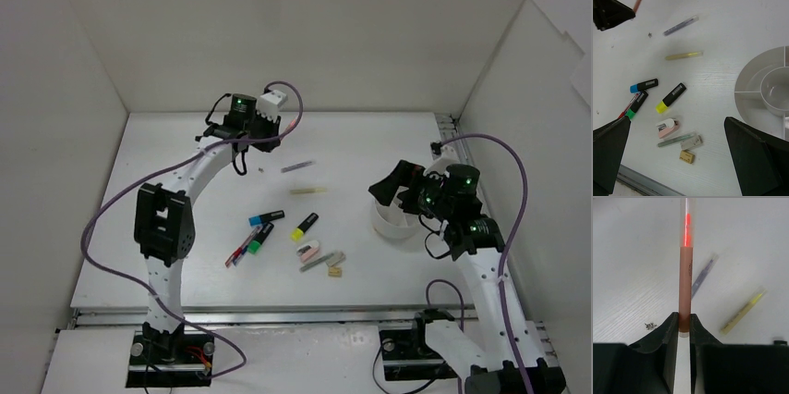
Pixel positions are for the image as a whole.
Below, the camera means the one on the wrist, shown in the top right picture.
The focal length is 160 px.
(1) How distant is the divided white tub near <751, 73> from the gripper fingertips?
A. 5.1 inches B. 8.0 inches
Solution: B.
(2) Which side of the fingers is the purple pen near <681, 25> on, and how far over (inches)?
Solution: Right: 0.5 inches
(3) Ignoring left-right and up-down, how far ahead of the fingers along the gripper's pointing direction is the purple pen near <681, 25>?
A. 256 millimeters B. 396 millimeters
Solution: B.
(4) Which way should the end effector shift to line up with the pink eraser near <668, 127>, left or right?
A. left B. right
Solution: A.
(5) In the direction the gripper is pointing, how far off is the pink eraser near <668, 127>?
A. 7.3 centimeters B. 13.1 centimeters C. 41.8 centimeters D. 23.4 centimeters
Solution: B.
